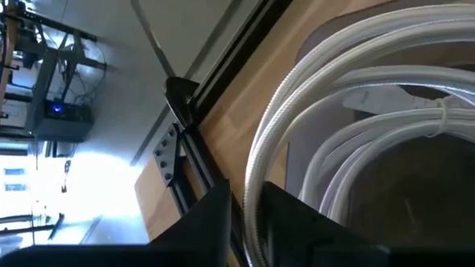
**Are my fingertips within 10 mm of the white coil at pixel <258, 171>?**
No.

